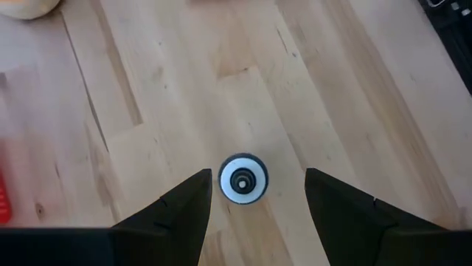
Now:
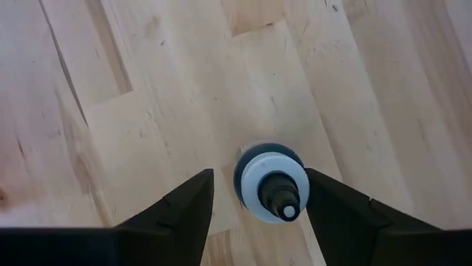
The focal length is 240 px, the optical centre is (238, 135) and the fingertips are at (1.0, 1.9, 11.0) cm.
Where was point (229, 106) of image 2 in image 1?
[216, 131]
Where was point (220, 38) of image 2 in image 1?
[208, 82]
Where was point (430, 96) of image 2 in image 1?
[372, 115]
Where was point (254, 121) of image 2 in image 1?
[235, 142]
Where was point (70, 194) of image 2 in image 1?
[93, 206]
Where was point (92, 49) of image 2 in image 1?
[113, 93]
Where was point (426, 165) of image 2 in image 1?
[376, 170]
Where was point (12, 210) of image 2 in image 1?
[47, 220]
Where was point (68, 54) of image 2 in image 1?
[96, 99]
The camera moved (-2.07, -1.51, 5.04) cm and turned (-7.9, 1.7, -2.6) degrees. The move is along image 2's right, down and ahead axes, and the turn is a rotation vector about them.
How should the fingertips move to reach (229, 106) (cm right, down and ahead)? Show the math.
Match in image 1: (216, 131)
Lens distortion: small
Corrected for the turn = (216, 131) rotated by (7.9, -1.7, 2.6) degrees = (209, 96)
Parallax in x = 209 - 229 = -20 px
Pixels from centre = 209 - 238 = -29 px
Depth = (focal length × move right - pixels from centre × move ahead) / parallax = (240 × (-2.07) - (-29) × 5.04) / (-20) = (-496.8 - (-146.16)) / (-20) = -350.64 / (-20) = 17.5 cm
Right of the camera = (x - centre x) × depth / focal length = (229 - 238) × 17.5 / 240 = -0.7 cm
Down from the camera = (y - centre y) × depth / focal length = (106 - 135) × 17.5 / 240 = -2.1 cm
Offset = (right, down, depth) - fingertips = (-0.7, -2.1, 17.5) - (1.0, 1.9, 11.0) = (-1.7, -4.0, 6.5) cm
Is that point where the fingertips would close? no
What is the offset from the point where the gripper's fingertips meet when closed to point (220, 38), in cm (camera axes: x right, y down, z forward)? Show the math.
Match in image 1: (208, 82)
Lens distortion: small
Corrected for the turn = (208, 82) rotated by (7.9, -1.7, 2.6) degrees = (203, 44)
Parallax in x = 203 - 220 = -17 px
Pixels from centre = 203 - 238 = -35 px
Depth = (focal length × move right - pixels from centre × move ahead) / parallax = (240 × (-2.07) - (-35) × 5.04) / (-17) = (-496.8 - (-176.4)) / (-17) = -320.4 / (-17) = 18.8 cm
Right of the camera = (x - centre x) × depth / focal length = (220 - 238) × 18.8 / 240 = -1.4 cm
Down from the camera = (y - centre y) × depth / focal length = (38 - 135) × 18.8 / 240 = -7.6 cm
Offset = (right, down, depth) - fingertips = (-1.4, -7.6, 18.8) - (1.0, 1.9, 11.0) = (-2.4, -9.5, 7.8) cm
Is that point where the fingertips would close? no
